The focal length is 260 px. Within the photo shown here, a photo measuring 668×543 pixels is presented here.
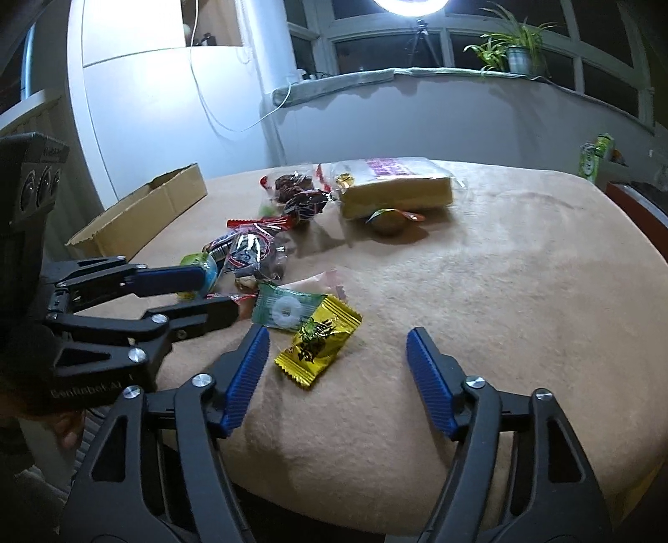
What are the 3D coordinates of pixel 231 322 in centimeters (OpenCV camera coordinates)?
(-5.7, 3.2, 13.1)

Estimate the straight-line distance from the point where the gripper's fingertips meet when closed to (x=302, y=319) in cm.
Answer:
2.3

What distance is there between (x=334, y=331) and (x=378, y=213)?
11.0 cm

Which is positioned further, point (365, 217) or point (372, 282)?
point (365, 217)

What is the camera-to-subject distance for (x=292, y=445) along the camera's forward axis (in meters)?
0.09

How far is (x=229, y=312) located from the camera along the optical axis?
0.420 ft

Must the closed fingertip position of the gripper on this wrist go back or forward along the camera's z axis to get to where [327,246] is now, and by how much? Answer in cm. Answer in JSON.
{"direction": "forward", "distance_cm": 8.0}

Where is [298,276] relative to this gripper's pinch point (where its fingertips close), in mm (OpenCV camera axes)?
(-28, -28, 53)

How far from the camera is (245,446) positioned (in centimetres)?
9.0

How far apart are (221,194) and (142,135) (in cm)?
27.6

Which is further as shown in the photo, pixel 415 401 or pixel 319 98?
pixel 319 98

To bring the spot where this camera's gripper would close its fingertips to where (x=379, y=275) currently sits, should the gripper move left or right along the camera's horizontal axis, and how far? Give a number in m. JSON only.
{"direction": "right", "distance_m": 0.028}

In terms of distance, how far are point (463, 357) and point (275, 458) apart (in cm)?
9.9

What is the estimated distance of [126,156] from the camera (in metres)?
0.36

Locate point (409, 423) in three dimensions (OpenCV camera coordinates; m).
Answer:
(0.031, 0.067, 0.090)

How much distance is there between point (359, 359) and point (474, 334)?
6.2 centimetres

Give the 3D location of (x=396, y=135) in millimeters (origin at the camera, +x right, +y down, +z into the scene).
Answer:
(191, -402, 716)

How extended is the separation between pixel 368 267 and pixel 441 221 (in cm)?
8.9

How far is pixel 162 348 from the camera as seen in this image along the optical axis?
3.30 inches

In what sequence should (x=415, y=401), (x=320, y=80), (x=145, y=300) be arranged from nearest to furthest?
(x=415, y=401), (x=145, y=300), (x=320, y=80)

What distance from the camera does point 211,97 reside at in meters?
0.55

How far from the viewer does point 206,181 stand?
50.9 cm

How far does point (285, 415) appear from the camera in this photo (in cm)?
10.2

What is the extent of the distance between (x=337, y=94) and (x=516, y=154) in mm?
601

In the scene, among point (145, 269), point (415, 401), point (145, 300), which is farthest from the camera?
point (145, 300)

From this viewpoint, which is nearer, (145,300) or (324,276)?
(324,276)

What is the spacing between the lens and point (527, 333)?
0.11 metres
